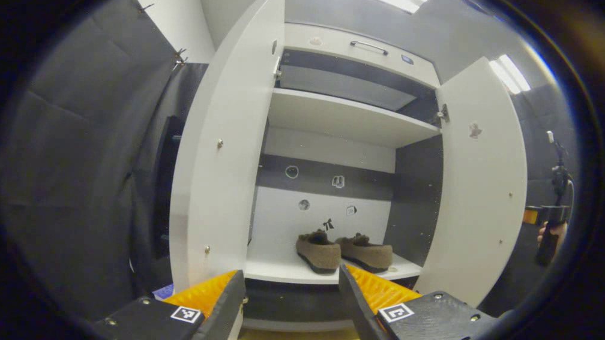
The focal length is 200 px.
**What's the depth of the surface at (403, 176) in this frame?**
66.0 centimeters

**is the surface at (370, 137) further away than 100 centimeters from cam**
no

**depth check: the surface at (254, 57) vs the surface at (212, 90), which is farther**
the surface at (254, 57)

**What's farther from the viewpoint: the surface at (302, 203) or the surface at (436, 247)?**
the surface at (302, 203)

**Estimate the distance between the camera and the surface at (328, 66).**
49.5 centimeters

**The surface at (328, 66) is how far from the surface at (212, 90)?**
49.6 centimeters

